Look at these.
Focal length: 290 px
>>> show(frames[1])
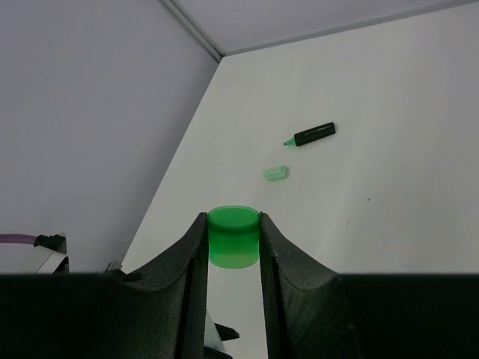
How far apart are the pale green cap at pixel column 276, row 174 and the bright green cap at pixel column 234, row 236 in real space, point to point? 41.0 cm
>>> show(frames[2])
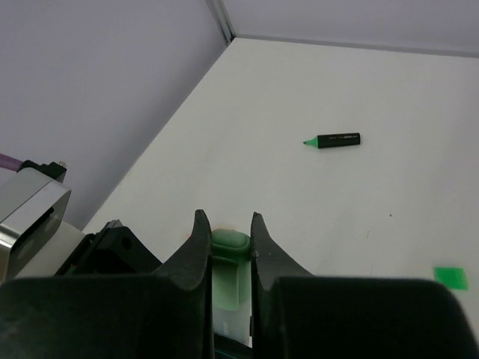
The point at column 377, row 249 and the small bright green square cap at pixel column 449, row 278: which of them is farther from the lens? The point at column 377, row 249
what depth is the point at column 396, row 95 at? 54.8 cm
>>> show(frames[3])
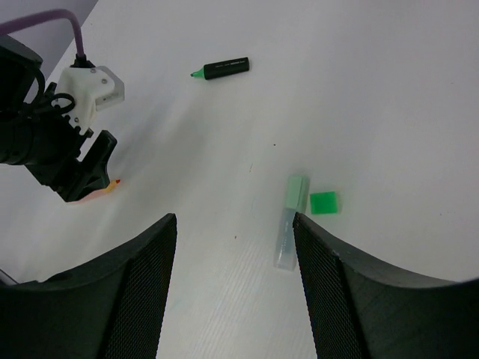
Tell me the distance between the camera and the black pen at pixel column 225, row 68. 46.4 cm
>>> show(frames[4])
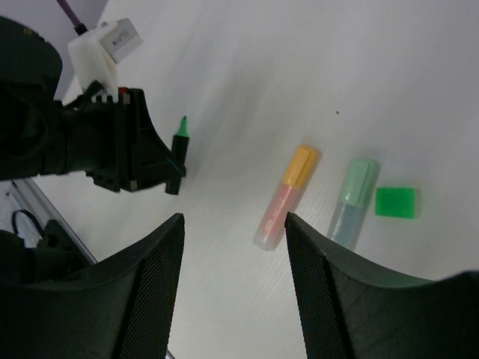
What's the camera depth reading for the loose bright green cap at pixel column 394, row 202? 25.4 cm
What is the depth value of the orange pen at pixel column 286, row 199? 30.4 cm
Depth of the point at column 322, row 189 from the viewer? 29.9 cm
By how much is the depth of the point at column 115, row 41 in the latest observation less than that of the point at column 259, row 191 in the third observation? 14.6 cm
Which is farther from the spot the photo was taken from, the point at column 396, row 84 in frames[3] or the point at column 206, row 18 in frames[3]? The point at column 206, row 18 in frames[3]
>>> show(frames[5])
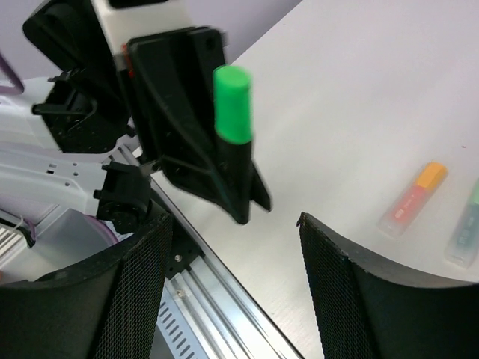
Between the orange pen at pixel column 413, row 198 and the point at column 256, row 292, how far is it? 23.6 cm
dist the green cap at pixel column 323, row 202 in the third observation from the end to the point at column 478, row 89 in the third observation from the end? 23.3 cm
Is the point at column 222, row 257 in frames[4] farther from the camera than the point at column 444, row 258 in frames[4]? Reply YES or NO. YES
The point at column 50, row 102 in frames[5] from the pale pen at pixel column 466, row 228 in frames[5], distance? 46.0 cm
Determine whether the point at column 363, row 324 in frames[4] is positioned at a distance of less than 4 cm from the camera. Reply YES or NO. NO
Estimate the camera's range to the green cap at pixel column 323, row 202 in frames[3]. 35.0 cm
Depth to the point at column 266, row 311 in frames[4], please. 30.6 cm
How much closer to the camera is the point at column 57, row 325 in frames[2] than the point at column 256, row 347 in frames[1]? 40.8 cm
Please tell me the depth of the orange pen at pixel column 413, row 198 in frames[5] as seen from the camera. 36.6 cm
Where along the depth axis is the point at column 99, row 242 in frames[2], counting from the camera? 17.7 cm
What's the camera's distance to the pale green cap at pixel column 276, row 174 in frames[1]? 54.2 cm
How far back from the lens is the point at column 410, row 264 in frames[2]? 39.8 cm
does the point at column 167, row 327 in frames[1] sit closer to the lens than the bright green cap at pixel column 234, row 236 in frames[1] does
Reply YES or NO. YES
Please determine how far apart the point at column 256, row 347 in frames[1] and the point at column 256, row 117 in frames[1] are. 45.4 cm
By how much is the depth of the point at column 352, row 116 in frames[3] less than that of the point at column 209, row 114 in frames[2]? 30.6 cm
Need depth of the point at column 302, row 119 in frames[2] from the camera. 59.2 cm
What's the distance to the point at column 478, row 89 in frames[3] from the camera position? 35.0 cm
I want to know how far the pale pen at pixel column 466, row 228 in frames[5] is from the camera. 33.0 cm
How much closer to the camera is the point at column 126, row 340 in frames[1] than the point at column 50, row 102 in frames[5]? 23.6 cm
